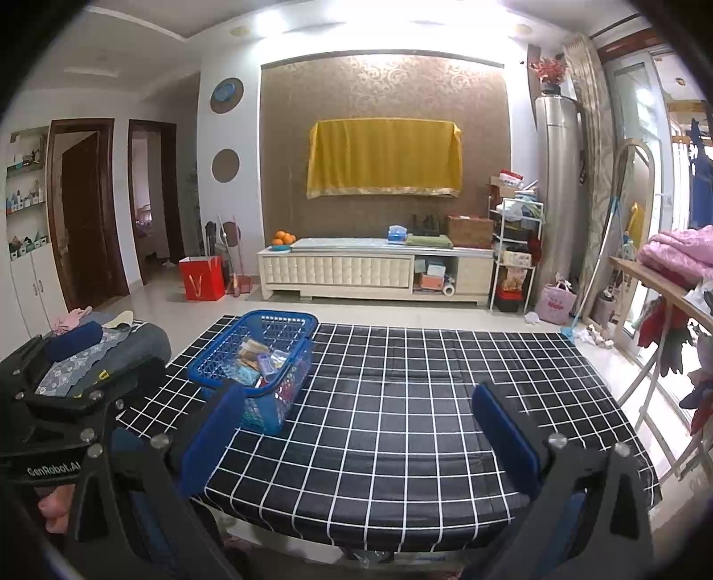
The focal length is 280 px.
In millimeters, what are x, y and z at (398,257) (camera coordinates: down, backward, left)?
(-312, -1849, -280)

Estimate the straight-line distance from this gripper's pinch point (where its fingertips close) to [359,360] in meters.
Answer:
0.531

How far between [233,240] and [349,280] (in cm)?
116.3

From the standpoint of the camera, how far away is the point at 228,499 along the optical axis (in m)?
0.299

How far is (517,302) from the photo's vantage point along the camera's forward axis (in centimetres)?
177.0

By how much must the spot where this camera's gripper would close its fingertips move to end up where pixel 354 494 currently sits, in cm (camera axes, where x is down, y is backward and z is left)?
(24.3, -19.9, 0.5)

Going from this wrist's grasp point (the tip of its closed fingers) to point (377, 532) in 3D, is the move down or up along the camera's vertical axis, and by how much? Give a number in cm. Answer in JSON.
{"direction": "down", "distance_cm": 26.7}

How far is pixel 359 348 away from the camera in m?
0.696

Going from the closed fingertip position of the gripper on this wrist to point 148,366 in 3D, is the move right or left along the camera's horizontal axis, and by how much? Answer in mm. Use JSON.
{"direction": "left", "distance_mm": 105}

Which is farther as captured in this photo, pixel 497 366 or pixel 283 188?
pixel 283 188

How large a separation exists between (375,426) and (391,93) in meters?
2.233

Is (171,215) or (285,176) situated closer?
(285,176)

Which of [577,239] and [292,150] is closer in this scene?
[577,239]

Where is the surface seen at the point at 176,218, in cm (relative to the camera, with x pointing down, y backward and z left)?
(-118.0, -308.6, 253.9)

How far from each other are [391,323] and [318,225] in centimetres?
103.8

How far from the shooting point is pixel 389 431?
446 millimetres

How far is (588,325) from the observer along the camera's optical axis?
1496 mm

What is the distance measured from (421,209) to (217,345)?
1.901 meters

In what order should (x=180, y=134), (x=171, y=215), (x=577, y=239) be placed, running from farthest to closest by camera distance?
(x=171, y=215)
(x=180, y=134)
(x=577, y=239)

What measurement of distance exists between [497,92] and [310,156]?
5.437 feet

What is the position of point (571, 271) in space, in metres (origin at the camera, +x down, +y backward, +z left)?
(-0.250, -1.641, -1.667)

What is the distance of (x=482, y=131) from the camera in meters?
1.685

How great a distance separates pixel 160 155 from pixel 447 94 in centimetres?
374.5

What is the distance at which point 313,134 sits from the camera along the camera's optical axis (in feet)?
5.870

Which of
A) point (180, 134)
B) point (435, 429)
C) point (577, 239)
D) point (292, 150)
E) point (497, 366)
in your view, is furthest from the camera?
point (180, 134)

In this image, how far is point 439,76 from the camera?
154.6 centimetres

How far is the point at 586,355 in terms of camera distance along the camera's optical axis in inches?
48.64
